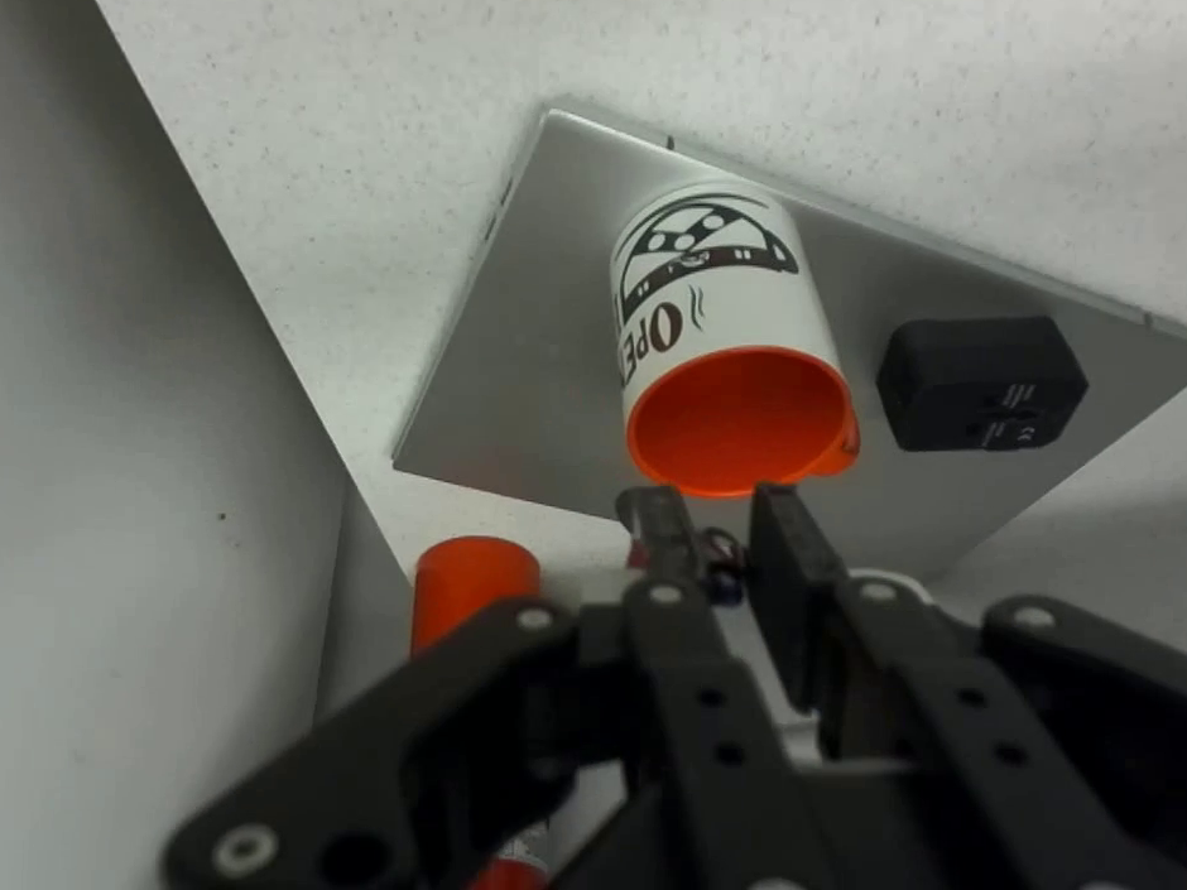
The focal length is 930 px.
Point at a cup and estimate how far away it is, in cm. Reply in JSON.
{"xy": [738, 402], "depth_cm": 37.2}
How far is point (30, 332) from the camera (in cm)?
39.0
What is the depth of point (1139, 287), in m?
0.441
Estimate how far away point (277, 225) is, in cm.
40.7
